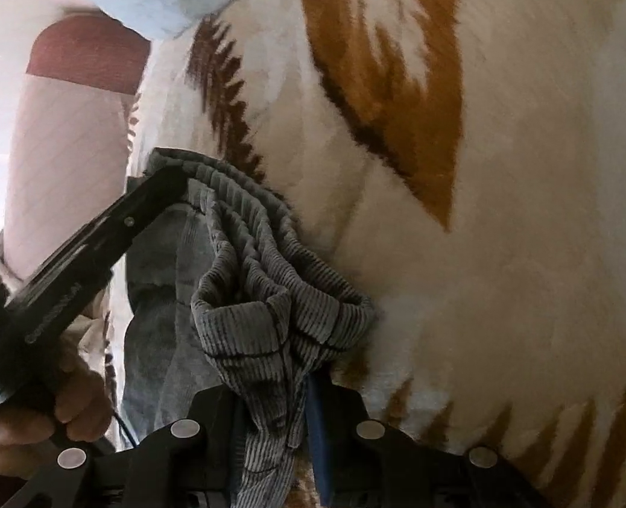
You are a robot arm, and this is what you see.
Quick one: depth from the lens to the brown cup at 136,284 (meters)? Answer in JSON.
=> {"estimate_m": null}
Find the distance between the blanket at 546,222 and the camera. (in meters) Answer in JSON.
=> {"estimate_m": 0.070}
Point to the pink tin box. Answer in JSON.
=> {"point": null}
